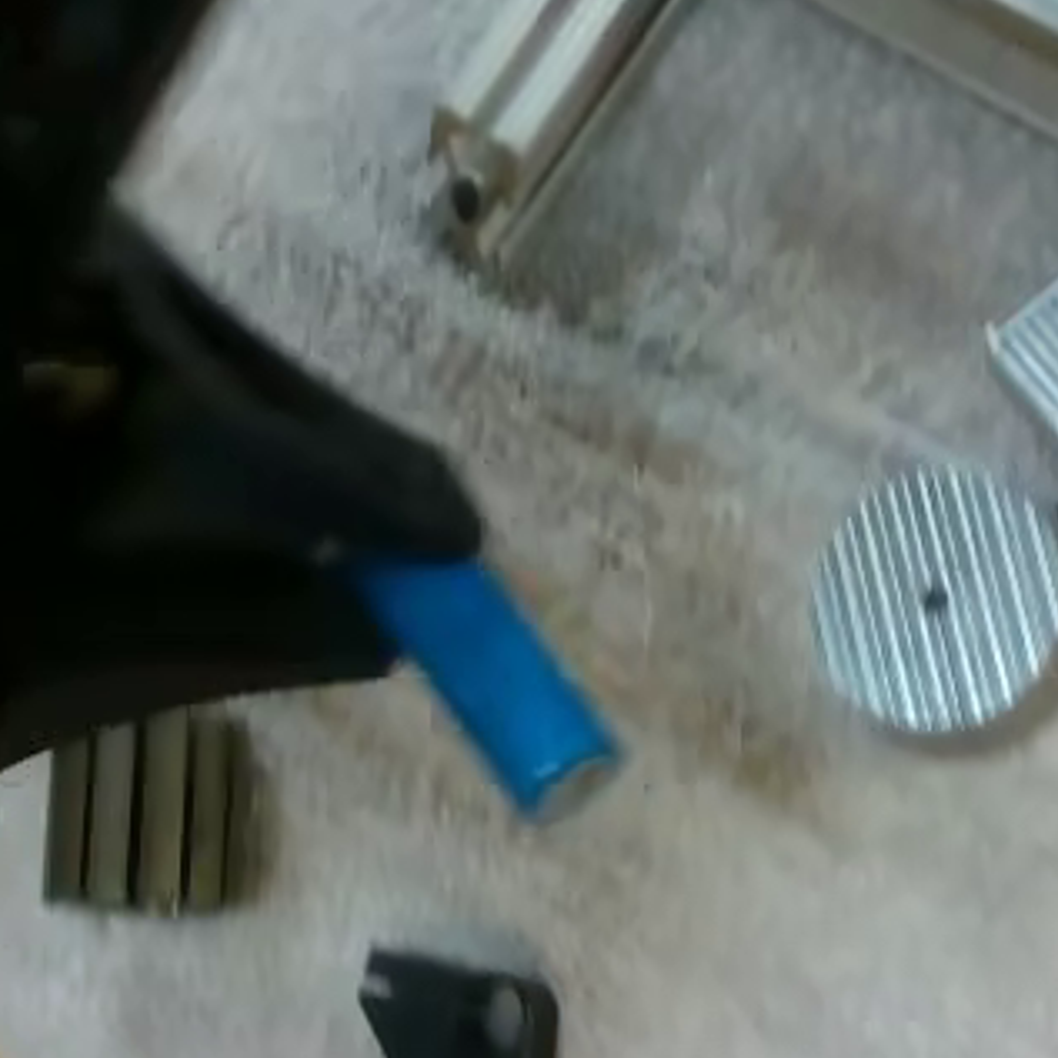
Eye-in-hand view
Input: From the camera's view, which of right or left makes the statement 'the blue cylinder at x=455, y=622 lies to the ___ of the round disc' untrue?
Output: right
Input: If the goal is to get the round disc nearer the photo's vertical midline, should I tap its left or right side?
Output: right
